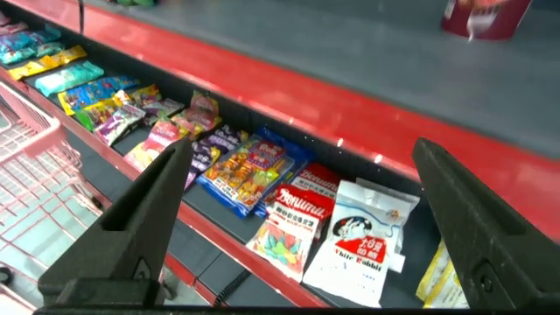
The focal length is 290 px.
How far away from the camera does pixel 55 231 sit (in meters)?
1.180

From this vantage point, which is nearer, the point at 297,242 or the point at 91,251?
the point at 91,251

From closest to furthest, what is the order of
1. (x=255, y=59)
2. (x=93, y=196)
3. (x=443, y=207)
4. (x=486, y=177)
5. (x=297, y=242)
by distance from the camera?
1. (x=443, y=207)
2. (x=486, y=177)
3. (x=255, y=59)
4. (x=297, y=242)
5. (x=93, y=196)

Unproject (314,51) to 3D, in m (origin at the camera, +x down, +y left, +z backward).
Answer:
(-0.102, -0.032, -0.270)

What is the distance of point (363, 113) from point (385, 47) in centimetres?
10.7

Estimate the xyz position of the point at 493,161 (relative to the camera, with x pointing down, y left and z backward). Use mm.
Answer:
(1, -128, -173)

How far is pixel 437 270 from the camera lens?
1.721 ft

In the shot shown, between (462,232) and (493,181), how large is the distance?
0.368 ft

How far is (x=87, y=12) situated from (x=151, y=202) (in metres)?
0.419

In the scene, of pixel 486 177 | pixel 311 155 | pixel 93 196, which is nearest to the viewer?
pixel 486 177

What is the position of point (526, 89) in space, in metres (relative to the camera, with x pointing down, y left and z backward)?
(-0.053, -0.183, -0.215)

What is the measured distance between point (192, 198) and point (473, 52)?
58.2 cm

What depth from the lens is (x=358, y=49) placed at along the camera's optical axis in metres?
0.275

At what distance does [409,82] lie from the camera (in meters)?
0.221

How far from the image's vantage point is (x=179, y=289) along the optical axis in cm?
100.5

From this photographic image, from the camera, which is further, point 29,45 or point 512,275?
point 29,45

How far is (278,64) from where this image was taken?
0.247 m

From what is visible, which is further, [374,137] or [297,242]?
[297,242]

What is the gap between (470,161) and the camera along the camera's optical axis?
0.181m

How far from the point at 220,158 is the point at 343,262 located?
0.370 m

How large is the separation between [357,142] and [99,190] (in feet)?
4.093

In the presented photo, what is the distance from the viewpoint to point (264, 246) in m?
0.565

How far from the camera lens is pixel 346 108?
0.715 ft
